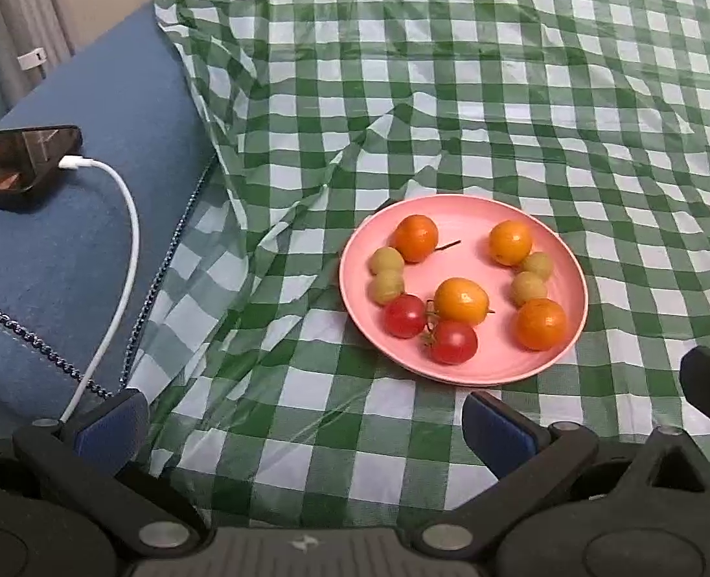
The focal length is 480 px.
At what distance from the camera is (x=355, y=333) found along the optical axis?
36.5cm

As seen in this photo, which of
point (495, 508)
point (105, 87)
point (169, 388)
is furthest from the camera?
point (105, 87)

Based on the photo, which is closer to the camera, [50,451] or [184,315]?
[50,451]

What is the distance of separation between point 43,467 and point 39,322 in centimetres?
19.7

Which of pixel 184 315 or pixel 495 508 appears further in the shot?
pixel 184 315

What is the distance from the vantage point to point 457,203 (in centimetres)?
43.7

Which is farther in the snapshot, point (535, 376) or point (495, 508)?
point (535, 376)

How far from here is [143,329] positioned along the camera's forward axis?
0.323 meters

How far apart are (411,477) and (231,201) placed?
261 mm

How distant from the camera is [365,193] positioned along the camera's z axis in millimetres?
484

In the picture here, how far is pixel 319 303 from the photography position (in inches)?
15.18

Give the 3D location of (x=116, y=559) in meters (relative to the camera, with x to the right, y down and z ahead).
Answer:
(-0.030, 0.035, 0.049)

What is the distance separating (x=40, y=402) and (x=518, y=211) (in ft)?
1.318

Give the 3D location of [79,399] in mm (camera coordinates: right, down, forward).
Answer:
(-148, 62, 226)

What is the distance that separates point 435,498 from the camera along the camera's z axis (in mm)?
284

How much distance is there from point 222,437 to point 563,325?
0.255 metres

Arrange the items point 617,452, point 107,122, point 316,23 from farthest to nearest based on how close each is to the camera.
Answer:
point 316,23, point 107,122, point 617,452

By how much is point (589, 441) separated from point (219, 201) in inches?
16.07

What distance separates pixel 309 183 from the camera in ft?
1.620

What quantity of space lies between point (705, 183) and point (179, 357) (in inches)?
24.42

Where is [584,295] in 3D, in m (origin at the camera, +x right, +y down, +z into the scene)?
(0.182, 0.007, 0.352)

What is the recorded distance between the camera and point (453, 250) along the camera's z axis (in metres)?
0.419

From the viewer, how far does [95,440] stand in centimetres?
9.8
